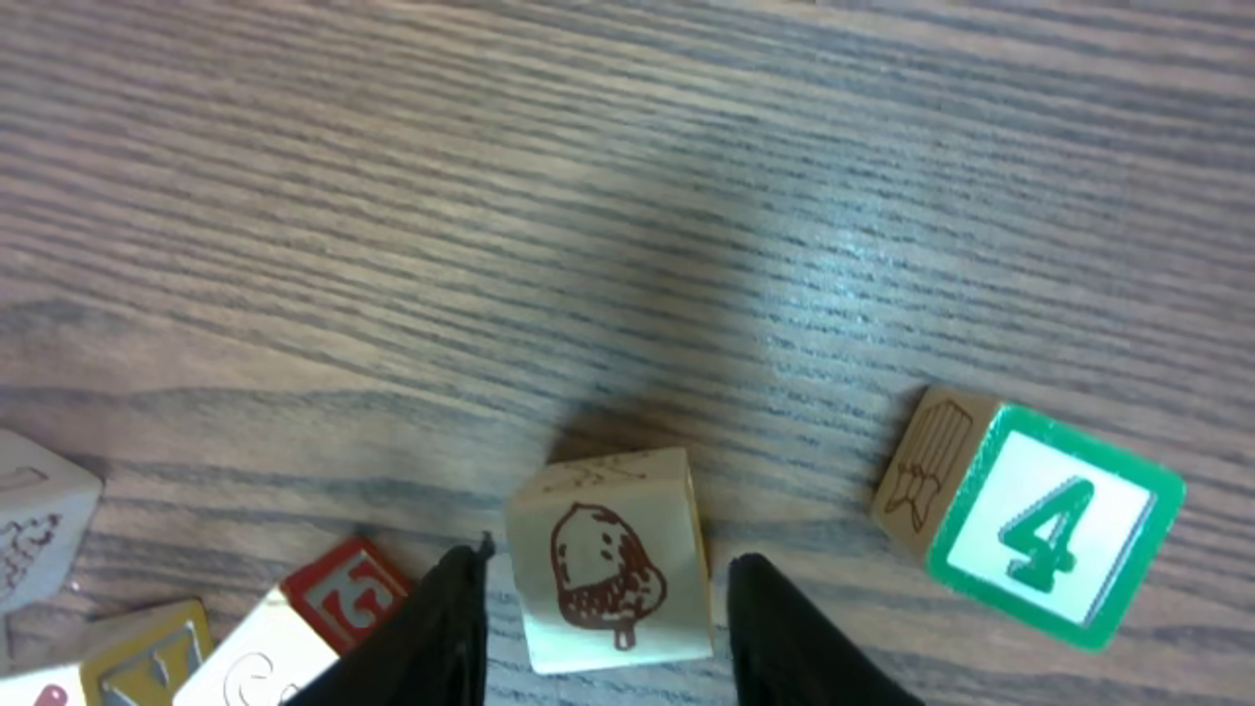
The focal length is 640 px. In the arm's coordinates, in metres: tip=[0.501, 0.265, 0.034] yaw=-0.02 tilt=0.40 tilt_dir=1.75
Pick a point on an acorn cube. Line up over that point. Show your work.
Acorn cube: pixel (599, 550)
Spot straight below the gripper: (623, 568)
Error right in the picture ≈ -0.004 m
Error up in the picture ≈ 0.003 m
Picture right, in the arm's axes = (cos(yaw), sin(yaw)) = (cos(-0.02), sin(-0.02)) = (1.000, -0.020)
Picture up, in the arm's axes = (-sin(yaw), cos(yaw)) = (0.020, 1.000)
Move = error right · picture right + error up · picture up = -0.004 · (1.000, -0.020) + 0.003 · (0.020, 1.000) = (-0.004, 0.003) m
Goal = tip + move = (0.501, 0.265) + (-0.004, 0.003) = (0.497, 0.268) m
Distance to move = √((-0.004)² + 0.003²) = 0.005 m
Lined up before moving (within 0.02 m)? 0.005 < 0.02, so yes
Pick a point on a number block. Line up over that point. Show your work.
Number block: pixel (1034, 524)
Spot straight below the gripper: (623, 568)
Error right in the picture ≈ 0.063 m
Error up in the picture ≈ 0.008 m
Picture right, in the arm's axes = (cos(yaw), sin(yaw)) = (cos(-0.02), sin(-0.02)) = (1.000, -0.020)
Picture up, in the arm's axes = (-sin(yaw), cos(yaw)) = (0.020, 1.000)
Move = error right · picture right + error up · picture up = 0.063 · (1.000, -0.020) + 0.008 · (0.020, 1.000) = (0.063, 0.007) m
Goal = tip + move = (0.501, 0.265) + (0.063, 0.007) = (0.564, 0.272) m
Distance to move = √(0.063² + 0.007²) = 0.063 m
Lined up before moving (within 0.02 m)? 0.063 ≥ 0.02, so no
